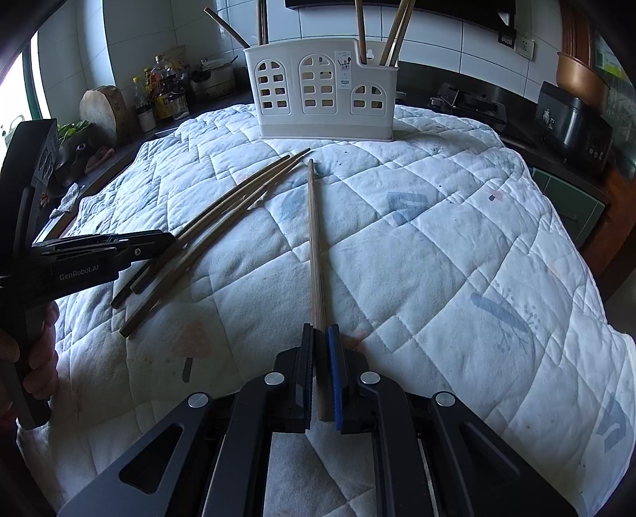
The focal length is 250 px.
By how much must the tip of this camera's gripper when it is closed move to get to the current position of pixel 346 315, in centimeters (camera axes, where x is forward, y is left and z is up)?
(0.5, -1.5, 1.2)

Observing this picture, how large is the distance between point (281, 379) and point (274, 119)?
0.327 meters

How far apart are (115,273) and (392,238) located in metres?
0.187

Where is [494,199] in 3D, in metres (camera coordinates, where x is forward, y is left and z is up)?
(0.199, -0.186, 0.075)

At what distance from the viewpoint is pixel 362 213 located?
189mm

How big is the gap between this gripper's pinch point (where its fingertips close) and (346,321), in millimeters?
17

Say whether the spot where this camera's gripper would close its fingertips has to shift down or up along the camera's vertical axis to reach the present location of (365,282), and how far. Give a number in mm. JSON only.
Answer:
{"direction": "up", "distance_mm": 29}

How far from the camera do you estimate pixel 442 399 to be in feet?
0.202

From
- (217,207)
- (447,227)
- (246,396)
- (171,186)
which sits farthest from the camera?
(171,186)

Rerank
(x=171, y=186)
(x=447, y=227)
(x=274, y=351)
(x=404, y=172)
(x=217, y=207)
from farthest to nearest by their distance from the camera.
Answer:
(x=171, y=186), (x=404, y=172), (x=217, y=207), (x=447, y=227), (x=274, y=351)

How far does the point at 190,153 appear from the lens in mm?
314

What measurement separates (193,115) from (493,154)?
860 mm

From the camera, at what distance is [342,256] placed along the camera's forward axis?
0.532 ft

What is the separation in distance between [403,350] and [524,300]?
10.5 centimetres

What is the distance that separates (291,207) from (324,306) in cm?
9.8

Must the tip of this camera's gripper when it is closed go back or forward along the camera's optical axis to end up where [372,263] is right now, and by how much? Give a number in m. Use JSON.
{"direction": "forward", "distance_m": 0.027}

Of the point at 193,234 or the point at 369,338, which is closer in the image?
the point at 369,338

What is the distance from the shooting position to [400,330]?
0.415 feet

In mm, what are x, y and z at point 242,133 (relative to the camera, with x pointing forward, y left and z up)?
(337, 120, 221)

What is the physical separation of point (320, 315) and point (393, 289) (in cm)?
4.7

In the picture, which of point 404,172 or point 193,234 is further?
point 404,172

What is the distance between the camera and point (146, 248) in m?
0.148

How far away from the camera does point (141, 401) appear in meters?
0.101

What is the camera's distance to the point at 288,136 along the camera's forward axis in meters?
0.303

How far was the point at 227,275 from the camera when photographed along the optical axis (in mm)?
157

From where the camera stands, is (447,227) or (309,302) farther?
(447,227)

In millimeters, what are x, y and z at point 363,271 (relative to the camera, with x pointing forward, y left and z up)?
(153, -29, -1)
